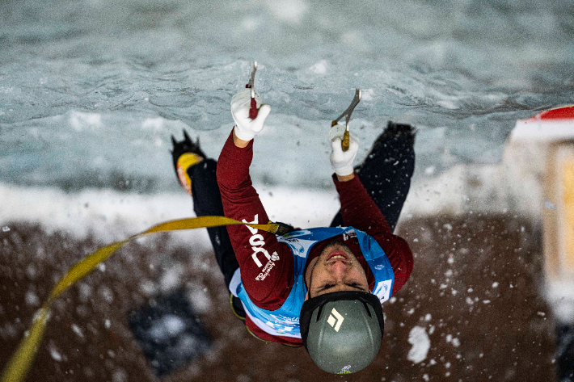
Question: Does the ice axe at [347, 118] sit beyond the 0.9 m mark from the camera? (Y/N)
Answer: Y

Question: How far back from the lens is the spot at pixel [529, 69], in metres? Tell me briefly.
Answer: 1.53 m.

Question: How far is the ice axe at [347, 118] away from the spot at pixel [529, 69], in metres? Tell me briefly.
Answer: Straight line: 0.62 m.

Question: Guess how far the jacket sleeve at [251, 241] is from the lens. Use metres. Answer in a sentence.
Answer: That's 1.39 m.

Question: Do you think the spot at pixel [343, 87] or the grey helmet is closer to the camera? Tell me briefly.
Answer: Going with the grey helmet.

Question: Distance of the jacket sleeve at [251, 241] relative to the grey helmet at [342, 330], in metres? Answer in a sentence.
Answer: It's about 0.37 m.

